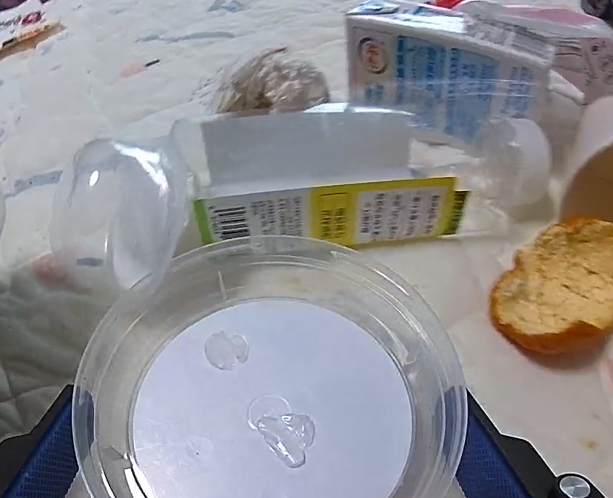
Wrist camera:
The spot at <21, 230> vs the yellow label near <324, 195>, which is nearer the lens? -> the yellow label near <324, 195>
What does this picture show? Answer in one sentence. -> A clear round plastic container is held in front of a clear plastic bottle, a carton, a piece of orange peel and other odds and ends on a white quilted cloth.
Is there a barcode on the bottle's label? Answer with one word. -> Yes
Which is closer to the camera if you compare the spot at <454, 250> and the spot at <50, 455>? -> the spot at <50, 455>
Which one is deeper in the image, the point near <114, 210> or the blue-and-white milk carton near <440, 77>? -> the blue-and-white milk carton
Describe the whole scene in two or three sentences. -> A clear round plastic container with a few small transparent bits in it is in the foreground, with dark blue parts of a gripper showing on either side. Behind it, a clear plastic bottle with a yellow and green label lies on its side on a white quilted cloth, with a blue and white carton and a crumpled clear plastic item further back. A piece of orange peel sits on the right, near the edge of a pale rounded object.
